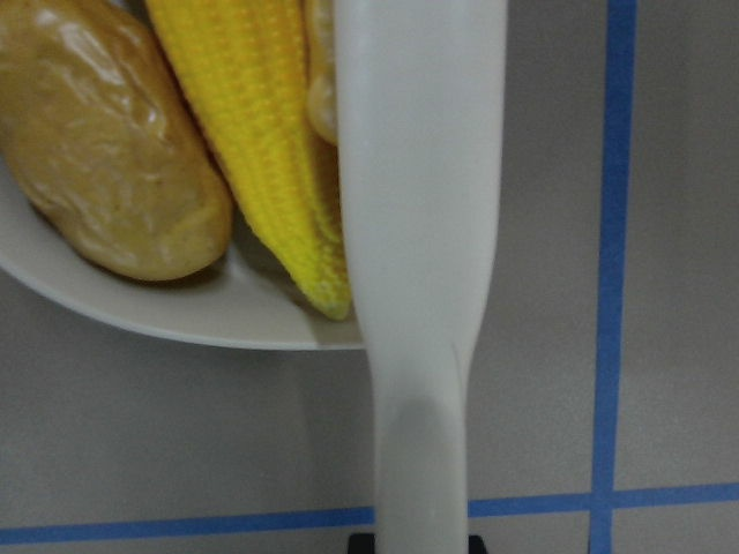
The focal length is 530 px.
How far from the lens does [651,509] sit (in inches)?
9.80

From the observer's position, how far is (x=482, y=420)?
23.6cm

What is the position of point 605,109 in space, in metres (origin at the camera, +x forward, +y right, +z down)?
(0.195, 0.086, -0.061)

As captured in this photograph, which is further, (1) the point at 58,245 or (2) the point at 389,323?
(1) the point at 58,245

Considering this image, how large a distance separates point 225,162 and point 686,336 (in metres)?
0.20

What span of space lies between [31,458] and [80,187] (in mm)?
164

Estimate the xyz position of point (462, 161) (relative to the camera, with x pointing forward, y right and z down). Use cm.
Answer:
(11.4, 2.0, -2.5)

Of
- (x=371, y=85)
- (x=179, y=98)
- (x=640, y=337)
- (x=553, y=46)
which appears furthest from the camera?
(x=640, y=337)

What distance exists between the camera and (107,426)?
0.794ft

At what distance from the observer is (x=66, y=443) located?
245 mm

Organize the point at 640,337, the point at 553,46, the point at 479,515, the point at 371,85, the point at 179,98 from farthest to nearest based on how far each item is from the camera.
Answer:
the point at 479,515
the point at 640,337
the point at 553,46
the point at 179,98
the point at 371,85

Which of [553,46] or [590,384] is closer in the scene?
[553,46]

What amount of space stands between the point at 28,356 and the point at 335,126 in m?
0.18

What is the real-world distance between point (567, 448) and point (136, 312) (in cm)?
18.9

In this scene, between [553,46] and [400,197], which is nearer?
[400,197]

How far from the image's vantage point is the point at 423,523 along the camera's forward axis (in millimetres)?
120

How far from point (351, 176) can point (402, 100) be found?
19mm

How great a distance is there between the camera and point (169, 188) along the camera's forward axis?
15.5 cm

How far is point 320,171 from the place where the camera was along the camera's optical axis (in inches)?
6.35

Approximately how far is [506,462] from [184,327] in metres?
0.16

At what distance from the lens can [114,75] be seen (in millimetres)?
144

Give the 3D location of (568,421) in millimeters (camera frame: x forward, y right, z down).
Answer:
(235, 87, 65)

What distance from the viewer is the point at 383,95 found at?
4.42 inches
